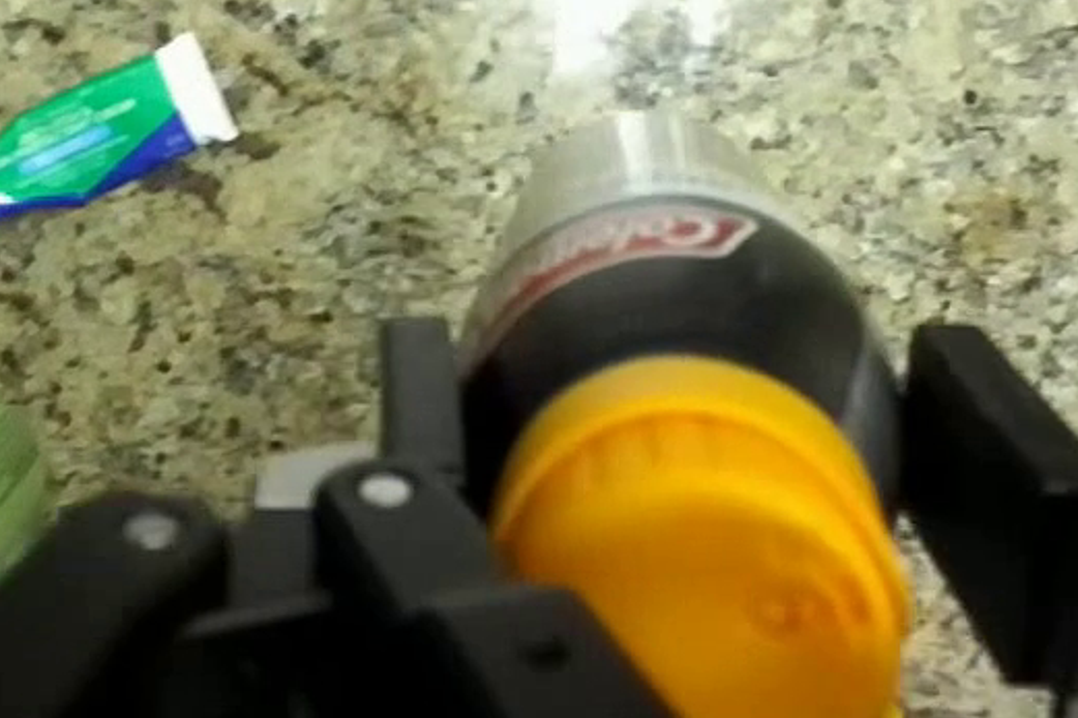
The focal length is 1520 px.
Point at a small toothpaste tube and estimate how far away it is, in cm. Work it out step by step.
Pixel: (139, 114)
Endpoints: (27, 112), (72, 205)
Size in pixels = √((72 − 27)² + (205 − 112)²) = 103 px
Actual size ≈ 3.3 cm
Distance = focal length × actual size / size in pixels = 1520 × 3.3 / 103 = 48.7 cm
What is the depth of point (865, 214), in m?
0.52
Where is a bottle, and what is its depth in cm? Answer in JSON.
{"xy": [681, 383], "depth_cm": 13.6}
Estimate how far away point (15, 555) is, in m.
0.45
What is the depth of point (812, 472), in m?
0.13
